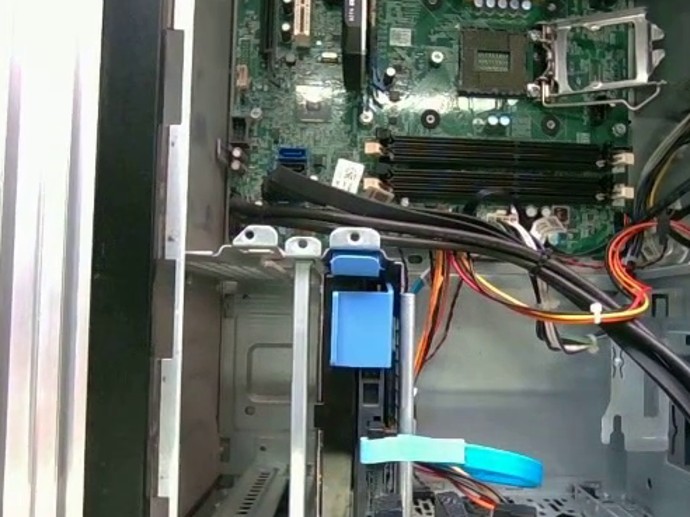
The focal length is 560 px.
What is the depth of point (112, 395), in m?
0.17
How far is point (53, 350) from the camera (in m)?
0.34
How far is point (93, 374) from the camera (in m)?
0.17
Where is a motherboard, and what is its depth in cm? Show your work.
Pixel: (387, 69)
Endpoints: (232, 97), (616, 104)
Apparent size = sqrt((616 - 232)**2 + (104 - 97)**2) = 384 px
Real size ~ 23.1 cm
Distance = focal length * real size / apparent size = 560 * 23.1 / 384 = 33.7 cm
